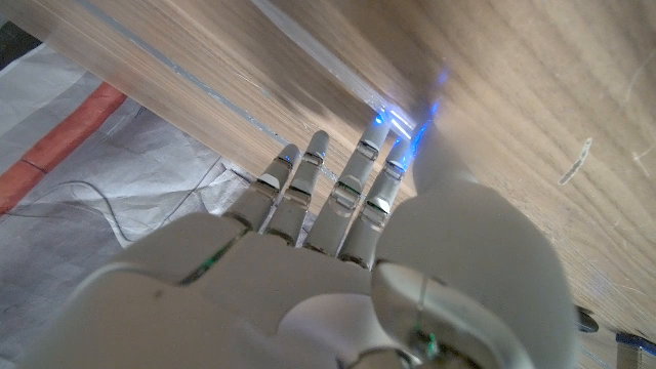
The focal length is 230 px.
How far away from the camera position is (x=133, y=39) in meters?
0.228

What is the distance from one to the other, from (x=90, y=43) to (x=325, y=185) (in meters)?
0.340

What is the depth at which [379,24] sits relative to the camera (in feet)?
0.349

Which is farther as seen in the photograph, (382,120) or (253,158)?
(253,158)

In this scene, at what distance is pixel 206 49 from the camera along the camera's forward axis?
0.610 feet

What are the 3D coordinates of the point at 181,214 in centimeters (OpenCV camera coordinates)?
(-28.7, 3.9, 43.9)

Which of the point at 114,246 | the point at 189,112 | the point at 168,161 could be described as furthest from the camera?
the point at 168,161

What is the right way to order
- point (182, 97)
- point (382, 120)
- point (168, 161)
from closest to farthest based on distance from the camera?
point (382, 120) → point (182, 97) → point (168, 161)

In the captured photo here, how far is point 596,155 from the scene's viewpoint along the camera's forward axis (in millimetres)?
111

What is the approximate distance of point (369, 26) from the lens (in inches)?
4.30

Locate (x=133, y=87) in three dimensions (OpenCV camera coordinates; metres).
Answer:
(-0.313, -0.153, 0.362)

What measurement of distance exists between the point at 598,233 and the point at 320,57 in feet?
0.700

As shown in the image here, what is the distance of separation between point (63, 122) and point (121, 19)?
324 millimetres

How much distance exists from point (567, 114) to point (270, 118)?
217 mm

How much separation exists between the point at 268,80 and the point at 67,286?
46.2 centimetres

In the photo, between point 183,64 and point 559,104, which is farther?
point 183,64

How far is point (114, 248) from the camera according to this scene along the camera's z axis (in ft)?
1.282

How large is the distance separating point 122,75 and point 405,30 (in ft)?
1.381

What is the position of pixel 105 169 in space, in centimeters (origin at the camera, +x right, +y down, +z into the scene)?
(-40.0, -3.8, 40.4)

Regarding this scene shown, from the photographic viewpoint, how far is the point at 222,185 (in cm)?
47.5

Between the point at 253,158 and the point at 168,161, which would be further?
the point at 168,161

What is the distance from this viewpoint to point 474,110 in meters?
0.121

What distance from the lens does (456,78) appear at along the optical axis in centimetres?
11.1
